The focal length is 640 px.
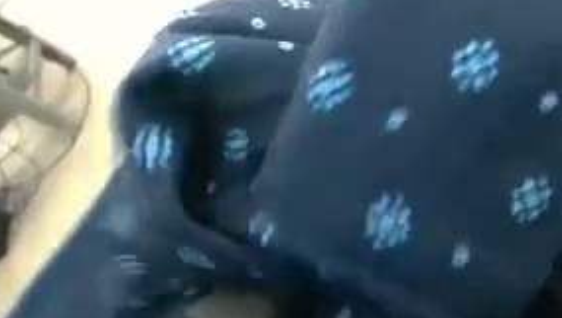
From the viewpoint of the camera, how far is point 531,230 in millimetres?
80

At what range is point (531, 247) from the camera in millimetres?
80

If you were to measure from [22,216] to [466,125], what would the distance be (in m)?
3.29

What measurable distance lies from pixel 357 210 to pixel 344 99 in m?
0.01

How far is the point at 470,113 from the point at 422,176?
0.033 feet

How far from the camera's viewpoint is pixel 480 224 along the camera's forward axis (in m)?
0.08

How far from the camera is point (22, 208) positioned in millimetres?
3150

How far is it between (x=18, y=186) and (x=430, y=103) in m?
3.37

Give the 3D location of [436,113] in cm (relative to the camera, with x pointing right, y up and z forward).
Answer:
(2.0, 0.6, 7.9)

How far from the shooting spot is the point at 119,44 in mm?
3190

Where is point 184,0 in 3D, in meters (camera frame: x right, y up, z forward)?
(-0.434, 0.722, 2.965)

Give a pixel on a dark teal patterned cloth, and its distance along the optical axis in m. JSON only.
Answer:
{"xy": [501, 85], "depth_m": 0.079}

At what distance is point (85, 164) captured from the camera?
2.94m

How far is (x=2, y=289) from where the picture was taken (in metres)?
2.92

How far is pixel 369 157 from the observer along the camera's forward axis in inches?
3.16
